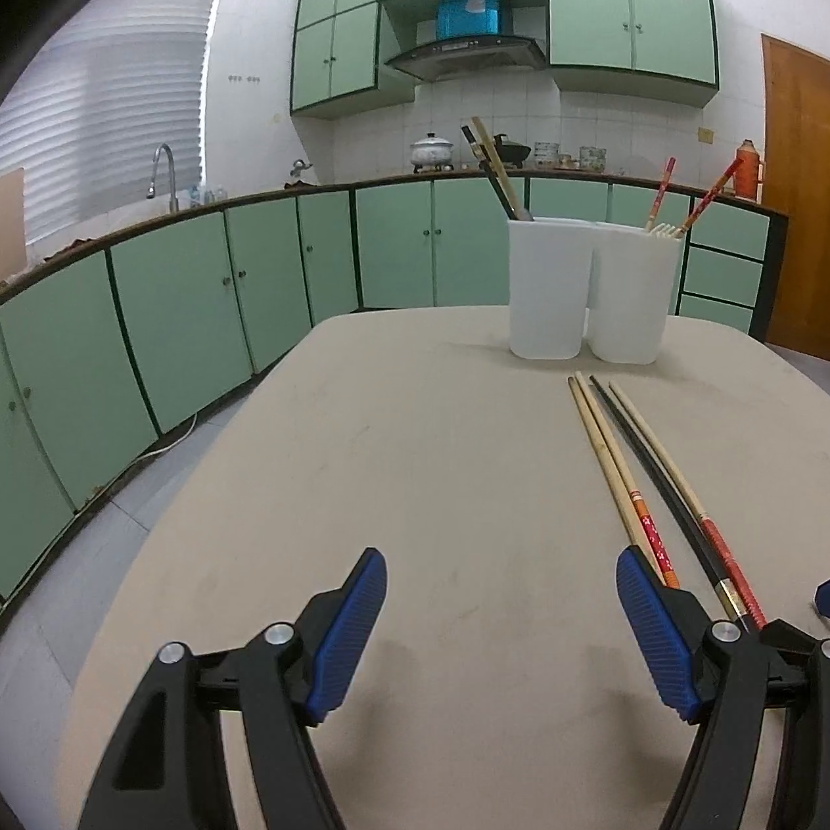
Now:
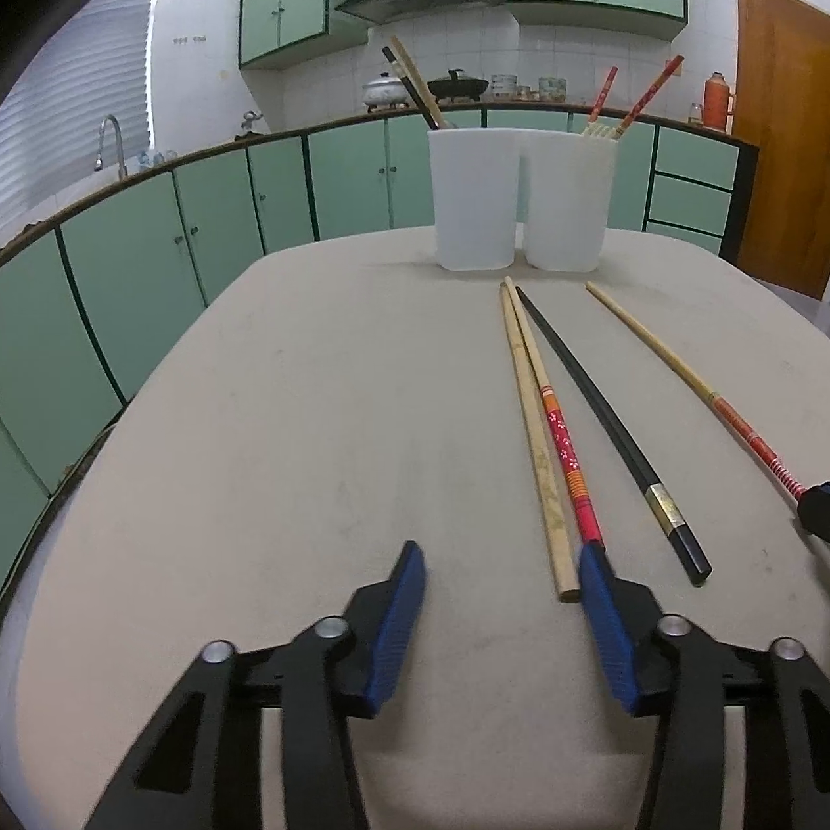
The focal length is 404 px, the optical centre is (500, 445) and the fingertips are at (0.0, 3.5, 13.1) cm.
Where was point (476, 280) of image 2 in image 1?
[547, 370]
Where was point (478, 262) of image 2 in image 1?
[548, 351]
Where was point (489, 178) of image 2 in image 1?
[564, 272]
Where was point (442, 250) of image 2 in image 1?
[515, 336]
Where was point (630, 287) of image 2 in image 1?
[686, 382]
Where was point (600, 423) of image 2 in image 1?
[680, 528]
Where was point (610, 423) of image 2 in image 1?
[688, 526]
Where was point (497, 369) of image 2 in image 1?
[576, 468]
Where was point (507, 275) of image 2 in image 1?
[576, 368]
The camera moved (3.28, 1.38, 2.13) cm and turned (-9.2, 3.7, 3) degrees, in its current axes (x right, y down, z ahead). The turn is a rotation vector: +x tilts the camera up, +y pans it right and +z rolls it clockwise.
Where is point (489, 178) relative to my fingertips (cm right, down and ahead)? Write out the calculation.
Match in image 1: (564, 272)
Lens distortion: too large to triangulate
Depth by eye ≈ 25.6 cm
Right of the camera ≈ -0.8 cm
Down from the camera ≈ -20.1 cm
From the fingertips = (right, down, depth) - fingertips = (-0.8, -20.1, 25.6) - (0.0, 3.5, 13.1) = (-0.8, -23.6, 12.5) cm
Would the fingertips close on that exact spot? no
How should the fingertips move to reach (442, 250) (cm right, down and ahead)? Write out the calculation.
Match in image 1: (515, 336)
Lens distortion: too large to triangulate
Depth by eye ≈ 30.7 cm
Right of the camera ≈ -4.9 cm
Down from the camera ≈ -16.3 cm
From the fingertips = (right, down, depth) - fingertips = (-4.9, -16.3, 30.7) - (0.0, 3.5, 13.1) = (-4.9, -19.8, 17.6) cm
Would the fingertips close on that exact spot? no
